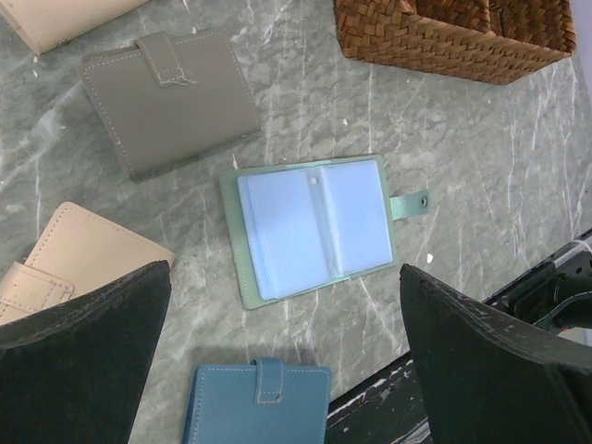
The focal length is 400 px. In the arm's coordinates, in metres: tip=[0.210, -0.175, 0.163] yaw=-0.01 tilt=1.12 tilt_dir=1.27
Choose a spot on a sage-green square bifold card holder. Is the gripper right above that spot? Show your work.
Sage-green square bifold card holder: at (313, 212)
Where the gripper would land: (178, 276)
Gap right in the picture ≈ 0.101 m
Gap up in the picture ≈ 0.054 m
Picture right, in the arm's axes = (cos(yaw), sin(yaw)) = (cos(-0.01), sin(-0.01)) = (1.000, -0.010)
Picture up, in the arm's axes = (-sin(yaw), cos(yaw)) = (0.010, 1.000)
Move = gap right × picture right + gap up × picture up = 0.101 × (1.000, -0.010) + 0.054 × (0.010, 1.000) = (0.102, 0.053) m
Target = tip + move = (0.210, -0.175) + (0.102, 0.053) = (0.312, -0.122) m
Distance to move = √(0.102² + 0.053²) = 0.115 m
Lined up (within 0.02 m)? 0.115 ≥ 0.02, so no
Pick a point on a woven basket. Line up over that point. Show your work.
Woven basket: at (487, 41)
Where the gripper would land: (178, 276)
Gap right in the picture ≈ 0.240 m
Gap up in the picture ≈ 0.215 m
Picture right, in the arm's axes = (cos(yaw), sin(yaw)) = (cos(-0.01), sin(-0.01)) = (1.000, -0.010)
Picture up, in the arm's axes = (-sin(yaw), cos(yaw)) = (0.010, 1.000)
Move = gap right × picture right + gap up × picture up = 0.240 × (1.000, -0.010) + 0.215 × (0.010, 1.000) = (0.242, 0.213) m
Target = tip + move = (0.210, -0.175) + (0.242, 0.213) = (0.452, 0.038) m
Distance to move = √(0.242² + 0.213²) = 0.322 m
Lined up to begin with (within 0.02 m)? 0.322 ≥ 0.02, so no
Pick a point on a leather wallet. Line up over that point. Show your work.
Leather wallet: at (166, 85)
Where the gripper would land: (178, 276)
Gap right in the picture ≈ -0.024 m
Gap up in the picture ≈ 0.122 m
Picture right, in the arm's axes = (cos(yaw), sin(yaw)) = (cos(-0.01), sin(-0.01)) = (1.000, -0.010)
Picture up, in the arm's axes = (-sin(yaw), cos(yaw)) = (0.010, 1.000)
Move = gap right × picture right + gap up × picture up = -0.024 × (1.000, -0.010) + 0.122 × (0.010, 1.000) = (-0.023, 0.122) m
Target = tip + move = (0.210, -0.175) + (-0.023, 0.122) = (0.187, -0.053) m
Distance to move = √((-0.023)² + 0.122²) = 0.124 m
Lined up to begin with (within 0.02 m)? 0.124 ≥ 0.02, so no
